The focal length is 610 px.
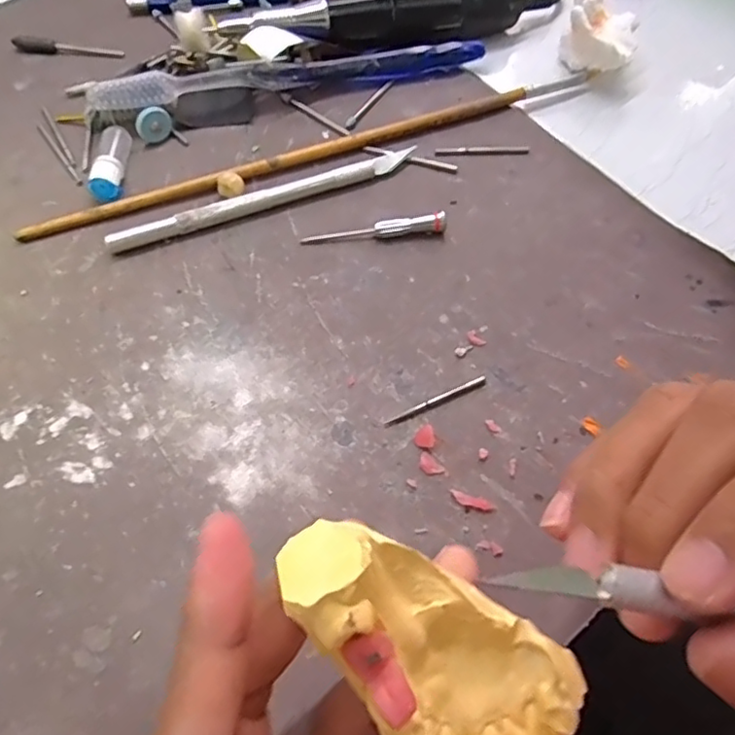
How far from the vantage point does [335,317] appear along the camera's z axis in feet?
0.774

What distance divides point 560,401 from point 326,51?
20.2 cm

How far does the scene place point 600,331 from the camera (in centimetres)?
24.0

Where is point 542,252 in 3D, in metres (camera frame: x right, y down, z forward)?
(0.074, -0.049, 0.257)

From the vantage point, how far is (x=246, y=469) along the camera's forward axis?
205 mm

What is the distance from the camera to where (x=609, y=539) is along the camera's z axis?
132 millimetres

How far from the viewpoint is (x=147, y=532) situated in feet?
0.635

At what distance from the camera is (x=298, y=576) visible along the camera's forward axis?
4.46 inches

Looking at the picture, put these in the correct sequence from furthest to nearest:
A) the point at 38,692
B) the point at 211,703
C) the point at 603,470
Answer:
the point at 38,692 → the point at 603,470 → the point at 211,703

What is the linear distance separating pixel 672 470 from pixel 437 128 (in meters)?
0.212

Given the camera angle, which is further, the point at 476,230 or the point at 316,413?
the point at 476,230

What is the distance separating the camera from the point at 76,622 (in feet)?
0.592

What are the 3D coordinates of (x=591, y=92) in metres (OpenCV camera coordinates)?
(0.116, -0.142, 0.314)

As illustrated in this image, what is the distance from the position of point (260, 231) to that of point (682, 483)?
18.7 centimetres

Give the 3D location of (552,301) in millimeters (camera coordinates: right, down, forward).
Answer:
(74, -26, 245)

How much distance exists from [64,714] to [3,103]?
261 millimetres

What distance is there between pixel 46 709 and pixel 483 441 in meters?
0.152

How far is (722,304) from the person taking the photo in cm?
24.0

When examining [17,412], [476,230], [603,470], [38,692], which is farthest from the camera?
[476,230]

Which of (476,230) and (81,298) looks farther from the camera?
(476,230)

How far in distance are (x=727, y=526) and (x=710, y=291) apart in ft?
0.544

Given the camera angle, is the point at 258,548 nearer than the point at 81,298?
Yes

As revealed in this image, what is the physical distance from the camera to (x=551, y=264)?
254 millimetres
